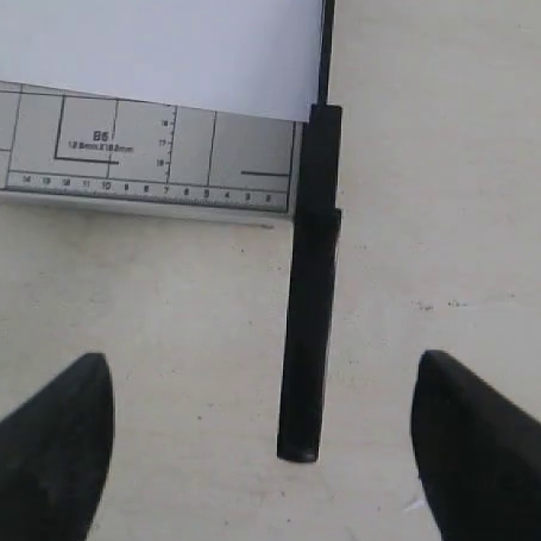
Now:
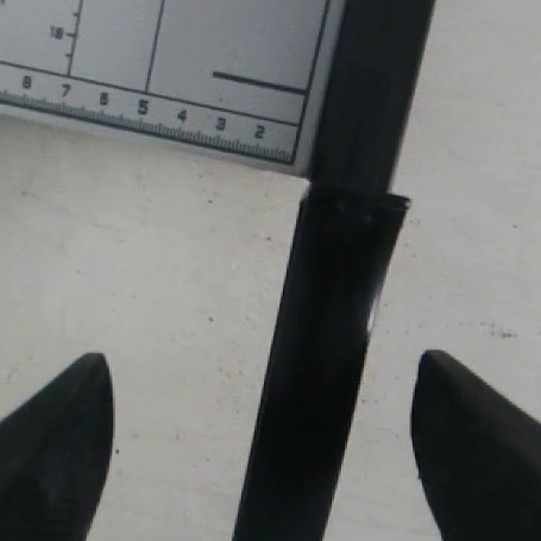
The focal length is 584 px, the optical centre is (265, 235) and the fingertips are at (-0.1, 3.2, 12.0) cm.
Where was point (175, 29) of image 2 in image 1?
[220, 153]
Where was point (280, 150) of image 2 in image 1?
[279, 205]
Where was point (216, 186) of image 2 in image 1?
[245, 241]
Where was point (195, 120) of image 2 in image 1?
[234, 196]
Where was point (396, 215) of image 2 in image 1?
[337, 218]
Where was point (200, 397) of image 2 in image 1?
[249, 374]
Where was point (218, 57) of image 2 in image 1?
[243, 164]
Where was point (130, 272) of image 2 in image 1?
[198, 299]
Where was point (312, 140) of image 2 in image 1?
[295, 198]
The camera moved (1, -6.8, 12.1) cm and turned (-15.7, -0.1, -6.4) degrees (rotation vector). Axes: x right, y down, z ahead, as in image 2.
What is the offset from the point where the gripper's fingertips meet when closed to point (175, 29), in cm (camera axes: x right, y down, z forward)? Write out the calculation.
Same point in image 1: (220, 153)
Lens distortion: small
Corrected for the turn = (220, 153) rotated by (15.7, 0.1, 6.4) degrees = (237, -26)
Shift in x = 237 − 175 = 62 px
Pixels from centre = 237 − 265 = -28 px
Depth = (focal length × move right − pixels from centre × move ahead) / shift = (584 × 1 − (-28) × 12.1) / 62 = (584 − (-338.8)) / 62 = 922.8 / 62 = 14.9 cm
Right of the camera = (x − centre x) × depth / focal length = (175 − 265) × 14.9 / 584 = -2.3 cm
Down from the camera = (y − centre y) × depth / focal length = (29 − 235) × 14.9 / 584 = -5.3 cm
From the fingertips = (right, down, depth) − fingertips = (-2.3, -5.3, 14.9) − (-0.1, 3.2, 12.0) = (-2.2, -8.5, 2.9) cm
Would the fingertips close on that exact spot? no
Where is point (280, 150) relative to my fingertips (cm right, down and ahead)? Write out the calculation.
Same point in image 1: (279, 205)
Lens distortion: small
Corrected for the turn = (279, 205) rotated by (15.7, 0.1, 6.4) degrees = (294, 40)
Shift in y = 40 − 150 = -110 px
Pixels from centre = 40 − 235 = -195 px
Depth = (focal length × move down − pixels from centre × move ahead) / shift = (584 × (-6.8) − (-195) × 12.1) / (-110) = (-3971.2 − (-2359.5)) / (-110) = -1611.7 / (-110) = 14.7 cm
Right of the camera = (x − centre x) × depth / focal length = (280 − 265) × 14.7 / 584 = 0.4 cm
Down from the camera = (y − centre y) × depth / focal length = (150 − 235) × 14.7 / 584 = -2.1 cm
From the fingertips = (right, down, depth) − fingertips = (0.4, -2.1, 14.7) − (-0.1, 3.2, 12.0) = (0.5, -5.3, 2.7) cm
Would the fingertips close on that exact spot? no
